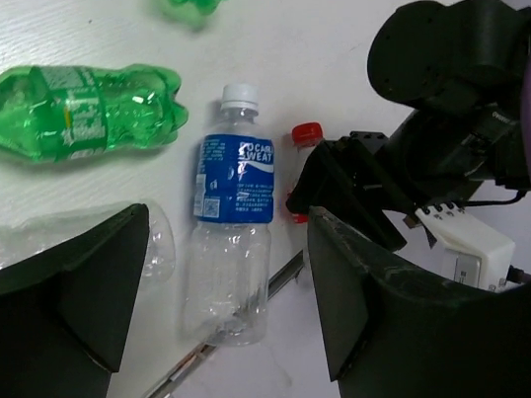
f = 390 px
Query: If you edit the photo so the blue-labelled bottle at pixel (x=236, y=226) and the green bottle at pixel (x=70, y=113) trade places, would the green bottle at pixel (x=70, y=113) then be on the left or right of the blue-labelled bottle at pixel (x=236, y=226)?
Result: Right
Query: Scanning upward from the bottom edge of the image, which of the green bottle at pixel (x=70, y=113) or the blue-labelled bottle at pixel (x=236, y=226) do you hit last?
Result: The green bottle
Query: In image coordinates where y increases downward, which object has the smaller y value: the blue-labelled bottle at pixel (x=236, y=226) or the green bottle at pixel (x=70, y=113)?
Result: The green bottle
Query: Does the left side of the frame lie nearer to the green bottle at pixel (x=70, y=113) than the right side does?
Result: Yes
